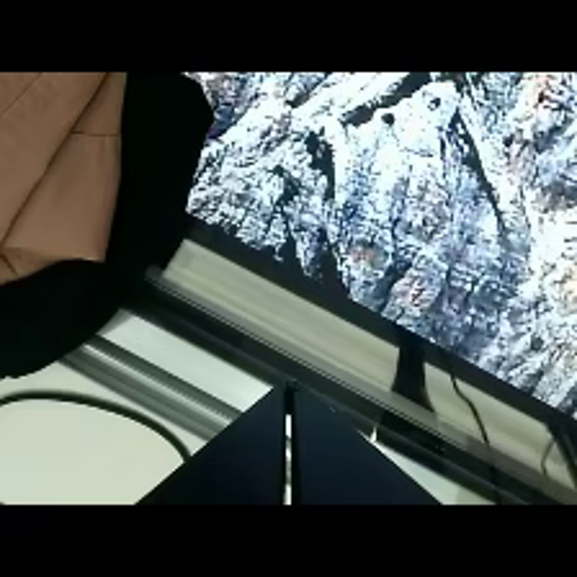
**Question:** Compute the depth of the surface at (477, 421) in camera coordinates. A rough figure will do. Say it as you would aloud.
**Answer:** thirty-five centimetres

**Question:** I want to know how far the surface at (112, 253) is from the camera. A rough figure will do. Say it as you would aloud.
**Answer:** thirty-five centimetres

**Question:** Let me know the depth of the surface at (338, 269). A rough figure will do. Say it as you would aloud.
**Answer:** thirty-four centimetres

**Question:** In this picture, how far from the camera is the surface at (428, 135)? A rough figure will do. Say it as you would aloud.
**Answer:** thirty-one centimetres

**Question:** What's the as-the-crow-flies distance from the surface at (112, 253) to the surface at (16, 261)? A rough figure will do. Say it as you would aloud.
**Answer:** five centimetres

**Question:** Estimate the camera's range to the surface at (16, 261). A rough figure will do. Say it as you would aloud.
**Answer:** thirty-four centimetres

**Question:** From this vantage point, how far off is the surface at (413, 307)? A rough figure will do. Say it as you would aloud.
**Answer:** thirty-four centimetres

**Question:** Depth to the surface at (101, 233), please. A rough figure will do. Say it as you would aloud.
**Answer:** thirty-one centimetres

